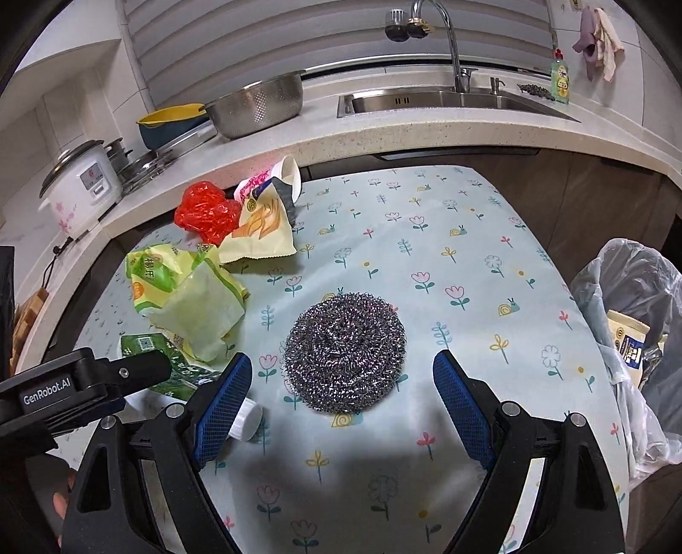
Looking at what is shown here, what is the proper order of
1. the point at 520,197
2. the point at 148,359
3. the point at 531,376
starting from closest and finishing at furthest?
the point at 148,359, the point at 531,376, the point at 520,197

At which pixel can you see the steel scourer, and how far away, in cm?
(344, 352), 13.8 cm

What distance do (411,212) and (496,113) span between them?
305mm

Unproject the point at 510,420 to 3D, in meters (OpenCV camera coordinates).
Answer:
(0.053, 0.042, 0.063)

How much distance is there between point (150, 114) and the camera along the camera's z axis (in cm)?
58.2

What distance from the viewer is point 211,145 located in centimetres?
56.0

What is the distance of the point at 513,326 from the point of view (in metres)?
0.16

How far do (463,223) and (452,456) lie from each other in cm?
21.3

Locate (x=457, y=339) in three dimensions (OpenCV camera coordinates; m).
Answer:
(0.076, 0.036, 0.163)

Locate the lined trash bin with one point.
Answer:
(631, 298)

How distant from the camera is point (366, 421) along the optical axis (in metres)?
0.14

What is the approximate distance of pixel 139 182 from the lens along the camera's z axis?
55.0cm

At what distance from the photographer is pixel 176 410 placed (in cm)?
6.8

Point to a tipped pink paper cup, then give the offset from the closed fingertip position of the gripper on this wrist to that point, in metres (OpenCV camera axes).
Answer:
(287, 171), offset (-0.078, -0.196, 0.208)

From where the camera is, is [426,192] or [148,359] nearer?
[148,359]

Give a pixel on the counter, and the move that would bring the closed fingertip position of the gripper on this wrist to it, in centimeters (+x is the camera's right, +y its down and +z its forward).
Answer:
(490, 222), offset (15.0, -10.3, 10.6)

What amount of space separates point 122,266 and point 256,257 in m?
0.40

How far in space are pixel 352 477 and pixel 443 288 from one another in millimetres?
148

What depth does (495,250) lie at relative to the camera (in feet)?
0.69

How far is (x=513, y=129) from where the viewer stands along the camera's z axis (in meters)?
0.30

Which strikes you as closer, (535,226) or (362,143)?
(362,143)
